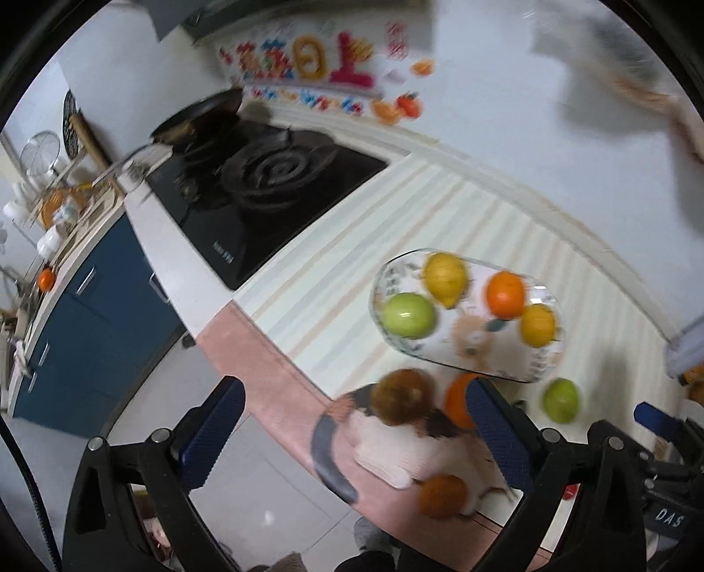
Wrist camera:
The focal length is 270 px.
In this photo, with respect to the gas stove seen at (x=240, y=191), does the green apple seen at (x=409, y=314) appear left or right? Answer: right
If the robot picked up the gas stove seen at (x=240, y=191), which way would it have to carry it in the image to reach the green apple seen at (x=409, y=314), down or up? Answer: down
How must the green apple seen at (x=409, y=314) translate in the camera frame (left/right, up/down, forward/back) to arrive where the pan seen at (x=203, y=116) is? [m] Positive means right and down and forward. Answer: [-0.443, -0.483, +0.195]
Quick one: the green apple seen at (x=409, y=314) wider than 0.09 m? Yes or no? Answer: no
If the green apple seen at (x=409, y=314) stays put, does the gas stove seen at (x=240, y=191) need a nudge closer to the camera or farther from the camera to meet it? Answer: closer
